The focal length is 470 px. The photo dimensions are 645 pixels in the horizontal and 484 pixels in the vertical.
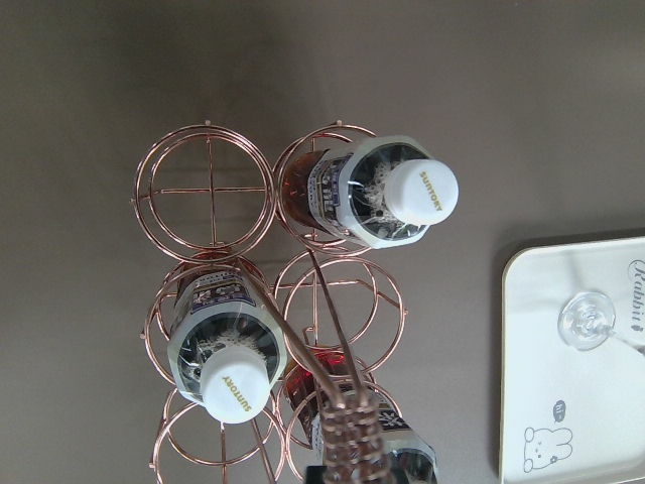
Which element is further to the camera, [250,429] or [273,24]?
[250,429]

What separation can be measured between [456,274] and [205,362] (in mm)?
329

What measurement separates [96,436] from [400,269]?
34.2 centimetres

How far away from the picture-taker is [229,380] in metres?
0.218

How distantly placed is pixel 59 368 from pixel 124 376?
0.058 metres

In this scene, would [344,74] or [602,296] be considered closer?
[344,74]

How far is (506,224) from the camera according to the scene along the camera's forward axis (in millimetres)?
492

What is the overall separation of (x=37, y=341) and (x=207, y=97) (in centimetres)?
27.2

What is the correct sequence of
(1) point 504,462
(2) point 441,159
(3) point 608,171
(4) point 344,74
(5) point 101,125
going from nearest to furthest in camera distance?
(5) point 101,125 < (4) point 344,74 < (2) point 441,159 < (3) point 608,171 < (1) point 504,462

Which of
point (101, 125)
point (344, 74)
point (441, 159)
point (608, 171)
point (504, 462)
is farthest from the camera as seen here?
point (504, 462)

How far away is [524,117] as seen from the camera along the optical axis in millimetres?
474

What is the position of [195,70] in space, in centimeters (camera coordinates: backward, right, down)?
(-41.3, -11.3, -15.4)

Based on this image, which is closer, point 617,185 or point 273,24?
point 273,24

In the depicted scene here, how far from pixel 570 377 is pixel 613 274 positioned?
5.00 inches

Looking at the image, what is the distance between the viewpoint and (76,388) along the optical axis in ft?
1.457

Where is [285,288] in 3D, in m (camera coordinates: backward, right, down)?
(-0.463, -0.037, 0.044)

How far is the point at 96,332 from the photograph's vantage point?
0.438 m

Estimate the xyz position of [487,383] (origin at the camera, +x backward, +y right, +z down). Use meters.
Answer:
(-0.524, 0.184, 0.155)

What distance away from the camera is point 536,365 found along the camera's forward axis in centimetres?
52.9

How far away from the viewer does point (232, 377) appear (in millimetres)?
218

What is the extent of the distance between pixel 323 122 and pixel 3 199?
0.948ft

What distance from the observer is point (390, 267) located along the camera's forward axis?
0.479m

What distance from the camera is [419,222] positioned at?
22.3 centimetres
